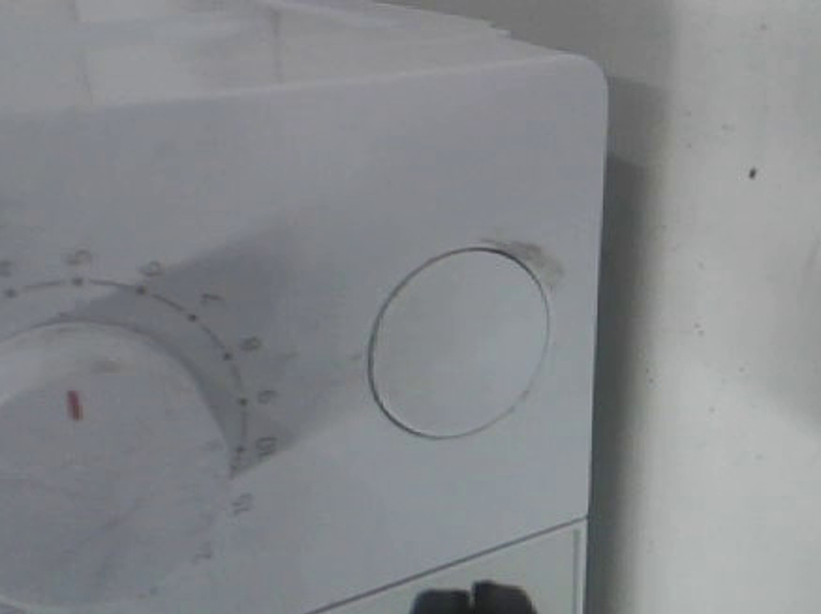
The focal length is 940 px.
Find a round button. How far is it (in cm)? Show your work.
Location: (461, 342)
Opposite edges: (458, 248), (458, 438)
Size in the image = 438 − 248 = 190 px
Physical size ≈ 3.5 cm
Distance from the camera = focal length × physical size ÷ size in the image = 940 × 3.5 ÷ 190 = 17.3 cm
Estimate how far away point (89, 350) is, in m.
0.124
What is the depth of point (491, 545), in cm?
18.8
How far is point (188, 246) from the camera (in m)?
0.135
